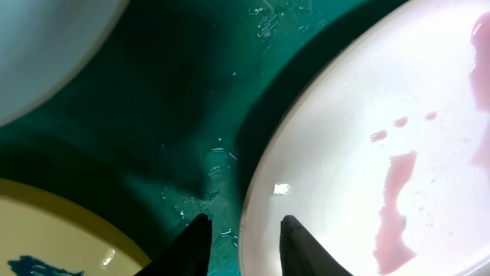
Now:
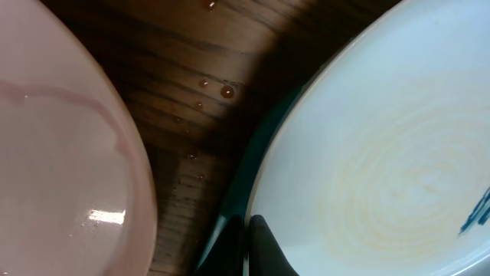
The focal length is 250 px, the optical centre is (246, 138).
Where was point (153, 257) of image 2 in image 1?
out of view
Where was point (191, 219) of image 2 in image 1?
out of view
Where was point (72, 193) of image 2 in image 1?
out of view
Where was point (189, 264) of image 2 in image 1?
out of view
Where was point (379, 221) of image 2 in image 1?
out of view
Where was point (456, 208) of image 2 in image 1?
out of view
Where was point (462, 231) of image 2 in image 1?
out of view
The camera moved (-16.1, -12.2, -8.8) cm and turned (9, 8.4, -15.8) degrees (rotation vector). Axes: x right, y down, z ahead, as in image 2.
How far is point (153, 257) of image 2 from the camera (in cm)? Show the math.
In image 1: out of view, so can't triangulate
Depth ≈ 12.6 cm
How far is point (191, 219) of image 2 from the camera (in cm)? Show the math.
In image 1: out of view, so can't triangulate
Depth ≈ 12.2 cm
